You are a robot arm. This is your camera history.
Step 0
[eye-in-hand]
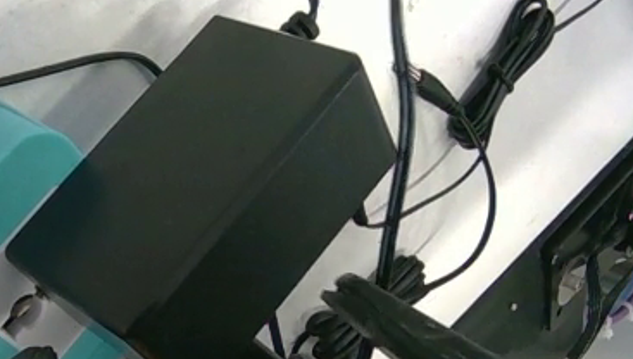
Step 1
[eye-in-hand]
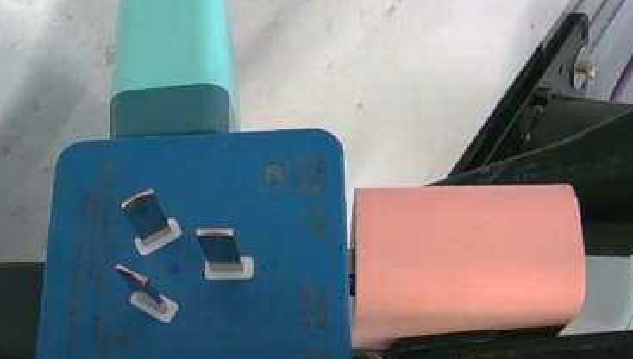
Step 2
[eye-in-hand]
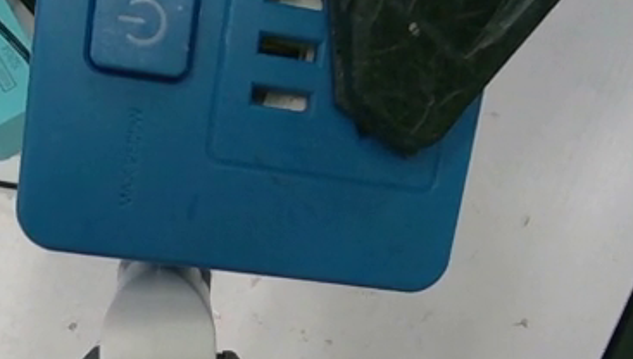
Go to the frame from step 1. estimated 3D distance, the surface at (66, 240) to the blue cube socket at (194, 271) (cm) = 2.7
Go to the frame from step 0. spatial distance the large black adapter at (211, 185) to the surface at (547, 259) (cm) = 33.8
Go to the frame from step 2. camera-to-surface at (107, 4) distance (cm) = 8.9
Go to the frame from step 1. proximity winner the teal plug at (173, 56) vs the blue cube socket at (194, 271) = blue cube socket
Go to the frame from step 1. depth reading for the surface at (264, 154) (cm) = 15.1
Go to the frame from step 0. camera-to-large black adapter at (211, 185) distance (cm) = 13.6
